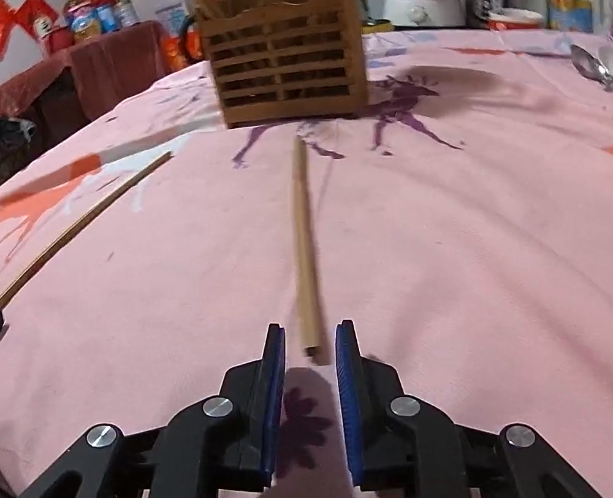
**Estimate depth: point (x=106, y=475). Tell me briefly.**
Around 0.05m.

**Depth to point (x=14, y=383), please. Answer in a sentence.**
The depth is 0.14m.

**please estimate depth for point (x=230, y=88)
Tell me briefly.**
0.35m from the camera.

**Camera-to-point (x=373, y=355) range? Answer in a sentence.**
It's about 0.13m away.

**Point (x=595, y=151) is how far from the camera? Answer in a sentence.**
It's 0.20m away.

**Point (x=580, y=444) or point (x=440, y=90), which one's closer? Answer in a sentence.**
Point (x=580, y=444) is closer to the camera.

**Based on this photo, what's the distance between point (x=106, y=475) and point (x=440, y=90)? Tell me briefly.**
Best guess: 0.39m.

